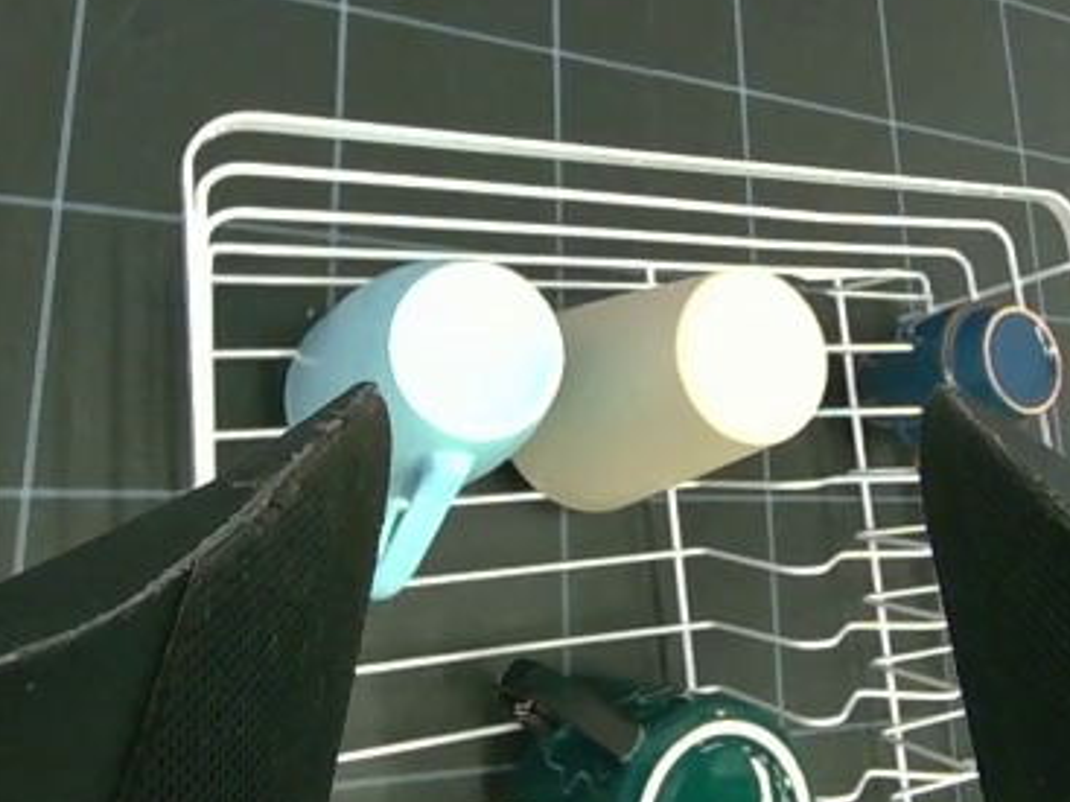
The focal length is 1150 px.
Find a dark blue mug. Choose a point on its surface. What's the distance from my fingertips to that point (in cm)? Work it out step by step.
Where the fingertips would meet: at (653, 426), depth ≈ 14.9 cm
Dark blue mug: at (989, 351), depth ≈ 50.6 cm
Ahead = object depth - fingertip depth = 50.6 - 14.9 = 35.7 cm
Right of the fingertips ≈ 14.1 cm
Down from the fingertips ≈ 1.1 cm
Straight-line distance = √(ahead² + right² + down²) = √(35.7² + 14.1² + 1.1²) = 38.4 cm
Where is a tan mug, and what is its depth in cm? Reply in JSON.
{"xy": [692, 374], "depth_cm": 36.8}
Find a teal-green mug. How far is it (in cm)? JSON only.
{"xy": [660, 797], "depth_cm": 37.3}
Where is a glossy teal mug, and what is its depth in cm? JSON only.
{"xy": [459, 345], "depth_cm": 35.7}
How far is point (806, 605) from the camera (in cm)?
54.9
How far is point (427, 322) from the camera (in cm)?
35.4
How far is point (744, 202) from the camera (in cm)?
59.4
